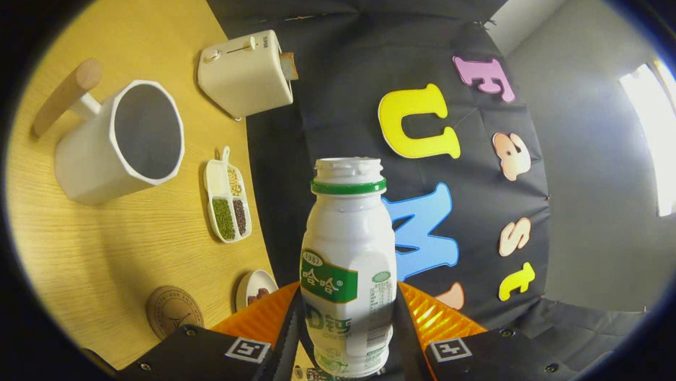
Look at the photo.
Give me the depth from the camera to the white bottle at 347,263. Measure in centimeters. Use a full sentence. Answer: Seen from the camera, the white bottle at 347,263 lies at a depth of 9.8 cm.
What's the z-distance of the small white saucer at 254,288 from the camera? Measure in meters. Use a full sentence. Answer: Seen from the camera, the small white saucer at 254,288 lies at a depth of 0.445 m.
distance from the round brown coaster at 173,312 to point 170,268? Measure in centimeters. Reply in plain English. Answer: Straight-line distance, the round brown coaster at 173,312 to point 170,268: 6.7 cm.
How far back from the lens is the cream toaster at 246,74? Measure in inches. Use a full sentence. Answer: The z-distance from the camera to the cream toaster at 246,74 is 17.2 in.
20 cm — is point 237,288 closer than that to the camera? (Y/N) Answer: N
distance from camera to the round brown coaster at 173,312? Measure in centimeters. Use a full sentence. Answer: The depth of the round brown coaster at 173,312 is 19.4 cm.
